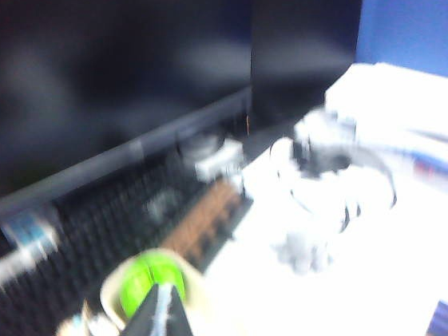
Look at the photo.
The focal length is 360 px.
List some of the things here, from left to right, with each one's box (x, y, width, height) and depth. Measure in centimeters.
- green ball: [120, 251, 65, 67]; 45.0 cm
- white cable bundle: [270, 138, 124, 136]; 65.5 cm
- white paper stack: [325, 63, 123, 112]; 72.9 cm

